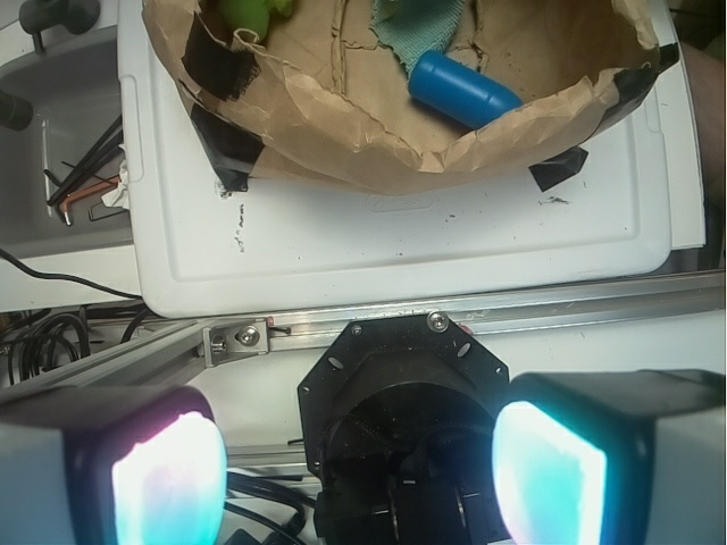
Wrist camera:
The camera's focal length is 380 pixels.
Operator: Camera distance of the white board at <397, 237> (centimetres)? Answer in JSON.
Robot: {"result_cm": 28.8}
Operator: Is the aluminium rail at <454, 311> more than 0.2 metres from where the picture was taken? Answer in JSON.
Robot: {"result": true}
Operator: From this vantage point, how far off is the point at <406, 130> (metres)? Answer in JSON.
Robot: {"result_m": 0.287}
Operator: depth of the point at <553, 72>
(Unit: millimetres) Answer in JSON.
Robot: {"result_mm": 264}
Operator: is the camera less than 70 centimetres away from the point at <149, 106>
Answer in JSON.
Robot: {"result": true}
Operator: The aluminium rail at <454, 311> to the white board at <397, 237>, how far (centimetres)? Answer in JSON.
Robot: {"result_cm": 7.1}
